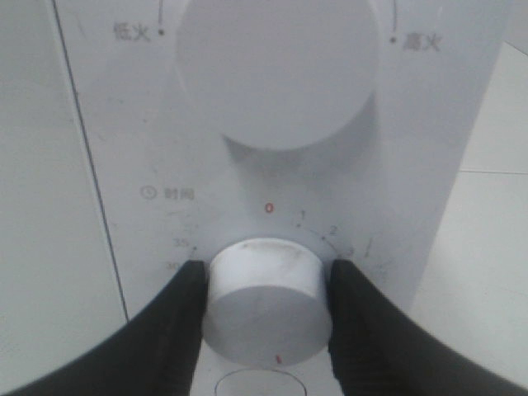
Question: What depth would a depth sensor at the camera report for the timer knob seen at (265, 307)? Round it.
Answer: About 4 inches.

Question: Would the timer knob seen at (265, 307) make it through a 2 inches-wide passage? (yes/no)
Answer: Yes.

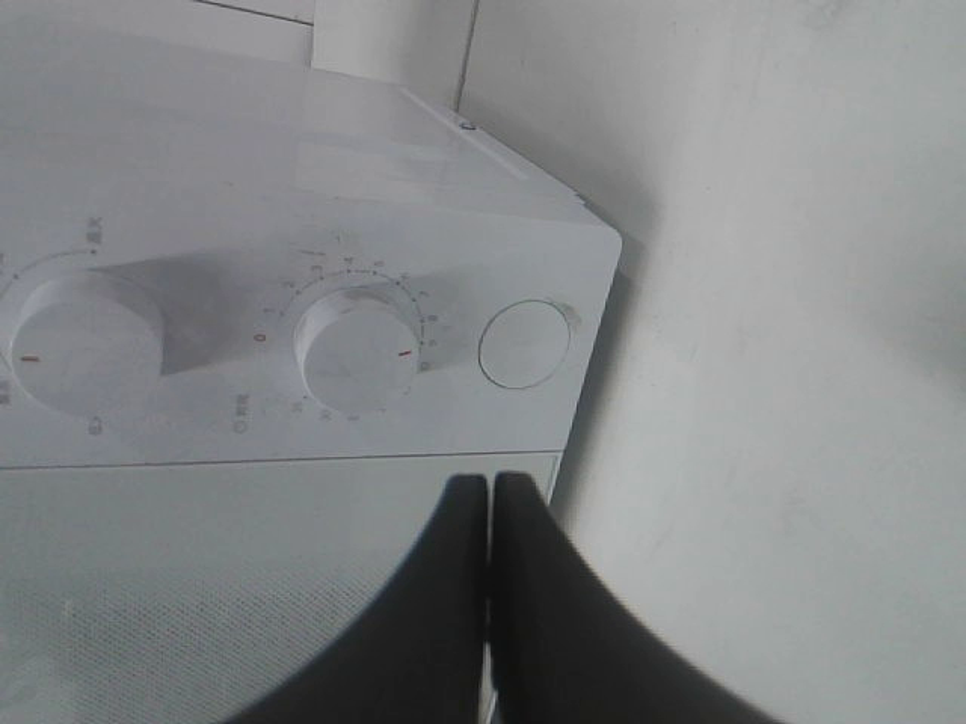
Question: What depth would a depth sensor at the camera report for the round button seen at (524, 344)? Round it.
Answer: About 11 inches.

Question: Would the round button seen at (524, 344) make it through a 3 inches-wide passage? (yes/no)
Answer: Yes.

